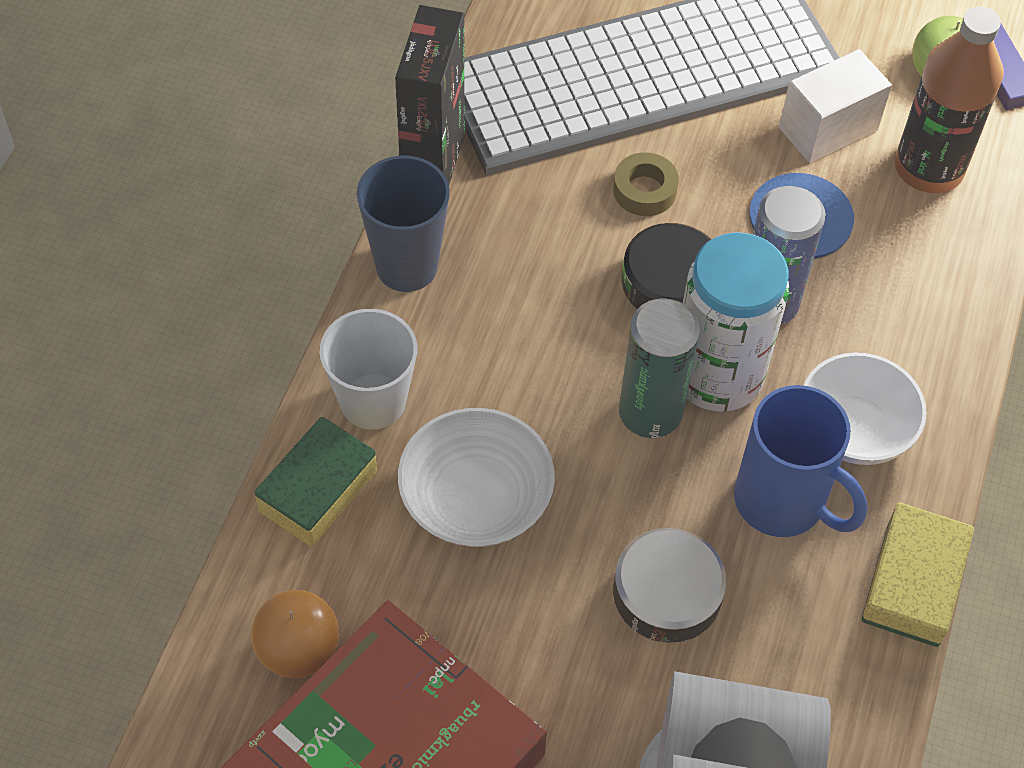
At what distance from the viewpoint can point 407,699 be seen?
1271mm

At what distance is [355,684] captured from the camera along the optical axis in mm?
1276

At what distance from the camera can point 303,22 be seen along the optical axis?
288.9 cm

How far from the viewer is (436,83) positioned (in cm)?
143.0

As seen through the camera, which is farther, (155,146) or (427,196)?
(155,146)

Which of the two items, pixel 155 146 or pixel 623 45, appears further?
pixel 155 146

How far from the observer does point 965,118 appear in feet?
4.909

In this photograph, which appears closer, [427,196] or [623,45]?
[427,196]

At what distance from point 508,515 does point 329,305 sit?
25.4 cm

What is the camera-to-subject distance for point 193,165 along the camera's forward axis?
2.730 metres

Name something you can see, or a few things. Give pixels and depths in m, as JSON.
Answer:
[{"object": "bottle", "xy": [951, 105], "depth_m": 1.485}, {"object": "box", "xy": [432, 89], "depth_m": 1.436}]

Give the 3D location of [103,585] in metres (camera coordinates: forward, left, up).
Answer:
(2.358, 0.547, -0.270)

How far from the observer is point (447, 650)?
129.1cm

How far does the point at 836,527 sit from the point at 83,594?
4.239 feet

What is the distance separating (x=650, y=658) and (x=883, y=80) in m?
0.574

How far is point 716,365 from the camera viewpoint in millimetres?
1396

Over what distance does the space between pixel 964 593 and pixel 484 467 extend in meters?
1.167

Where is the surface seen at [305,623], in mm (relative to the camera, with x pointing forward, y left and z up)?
(1291, 151, -176)
